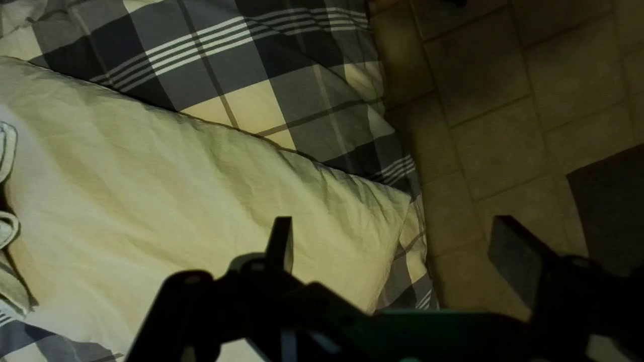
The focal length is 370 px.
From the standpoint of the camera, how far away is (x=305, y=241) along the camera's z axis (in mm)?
580

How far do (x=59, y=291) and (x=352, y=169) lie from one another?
0.516 meters

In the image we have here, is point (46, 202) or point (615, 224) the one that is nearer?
point (46, 202)

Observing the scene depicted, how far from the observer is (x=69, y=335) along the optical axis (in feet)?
2.069

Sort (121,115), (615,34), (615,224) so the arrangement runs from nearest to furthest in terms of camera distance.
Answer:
1. (121,115)
2. (615,34)
3. (615,224)

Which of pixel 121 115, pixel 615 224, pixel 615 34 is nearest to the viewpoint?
pixel 121 115

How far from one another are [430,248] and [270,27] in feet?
3.774

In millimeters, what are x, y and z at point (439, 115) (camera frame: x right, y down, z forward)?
(413, -244, 1328)

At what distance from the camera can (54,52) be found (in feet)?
1.871

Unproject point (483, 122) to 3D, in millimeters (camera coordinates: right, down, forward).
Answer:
(575, -221, 1337)

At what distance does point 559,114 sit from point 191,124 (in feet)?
4.299

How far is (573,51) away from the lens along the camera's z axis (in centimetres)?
126.9

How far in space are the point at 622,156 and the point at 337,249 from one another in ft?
4.455

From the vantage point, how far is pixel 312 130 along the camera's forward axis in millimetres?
622

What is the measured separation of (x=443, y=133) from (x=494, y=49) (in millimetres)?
324

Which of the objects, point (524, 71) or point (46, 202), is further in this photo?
point (524, 71)

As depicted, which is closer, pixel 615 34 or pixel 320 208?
pixel 320 208

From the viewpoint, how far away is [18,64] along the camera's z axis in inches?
22.11

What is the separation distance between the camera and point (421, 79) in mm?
1292

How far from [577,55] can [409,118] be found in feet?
1.986

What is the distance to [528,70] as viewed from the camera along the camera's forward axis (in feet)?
4.218

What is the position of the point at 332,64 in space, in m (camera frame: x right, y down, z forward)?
(0.013, -0.202, 0.621)

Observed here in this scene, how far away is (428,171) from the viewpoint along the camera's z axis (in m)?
1.387
